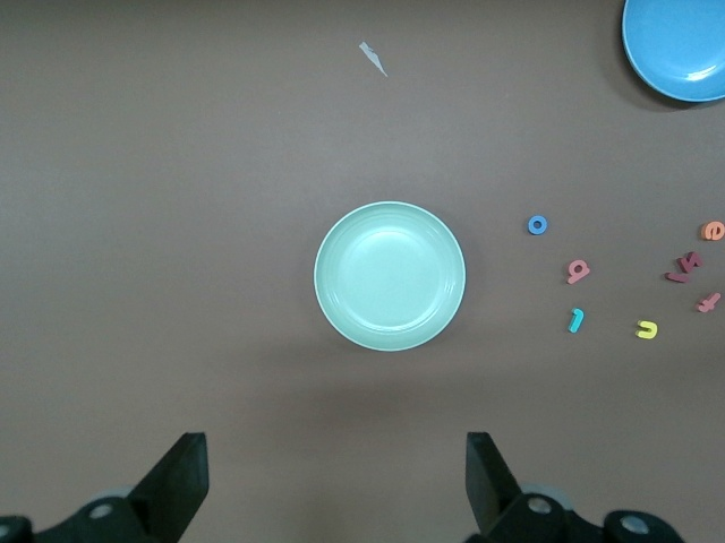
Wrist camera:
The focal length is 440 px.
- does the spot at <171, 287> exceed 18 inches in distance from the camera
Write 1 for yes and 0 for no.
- 1
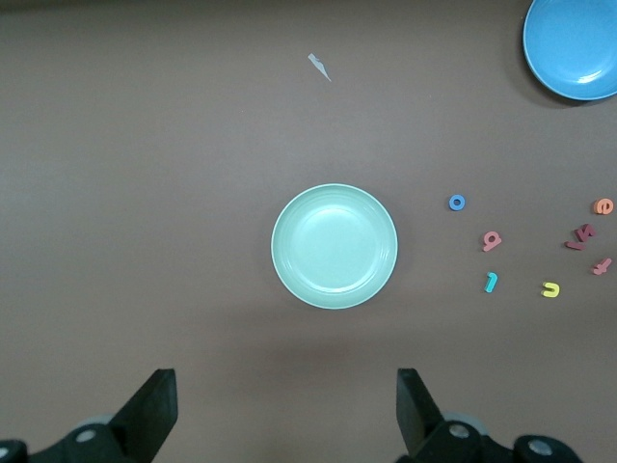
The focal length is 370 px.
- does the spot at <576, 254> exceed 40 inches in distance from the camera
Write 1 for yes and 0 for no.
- 0
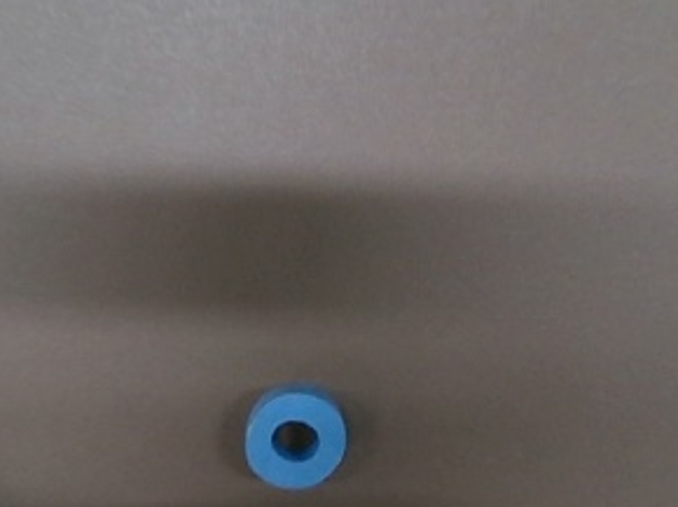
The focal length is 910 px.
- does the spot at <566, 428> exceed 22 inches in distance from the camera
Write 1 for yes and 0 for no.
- 0
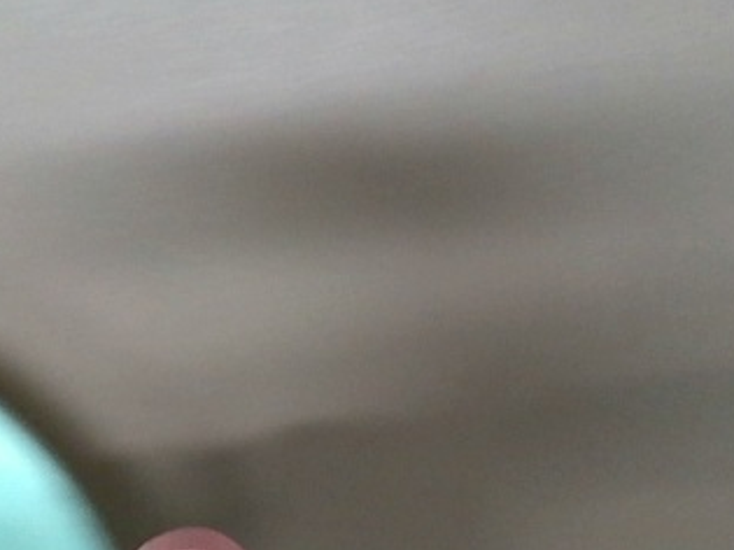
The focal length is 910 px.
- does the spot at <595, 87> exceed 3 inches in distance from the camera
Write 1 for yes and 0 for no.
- 1
